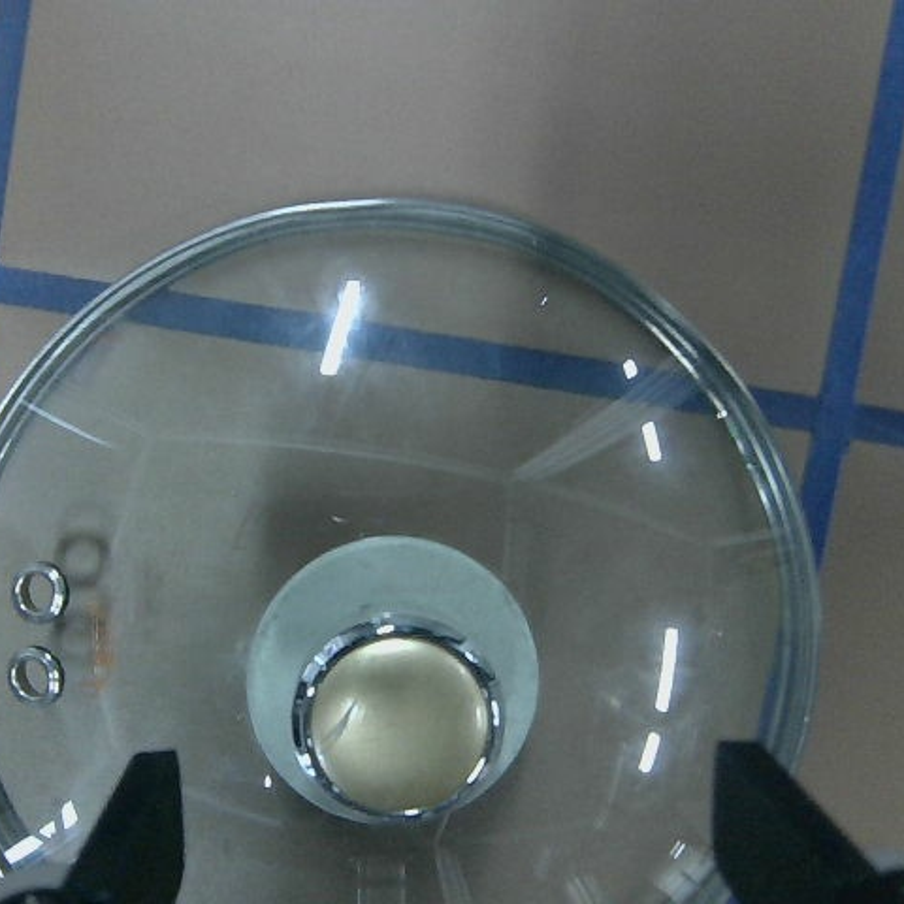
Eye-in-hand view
### As viewed from the wrist camera, by how much is the lid at pixel (377, 509) above or below the gripper's line? Reply in plain English.
Shift 1.3 inches up to line up.

### In this picture, the lid at pixel (377, 509) is left of the gripper or right? Reply in plain English.
Left, as far as I can tell.

### How much further along its pointing direction must the tool tip go to reach the level of the lid at pixel (377, 509)? Reply in plain English.
3.4 inches from the fingertips.

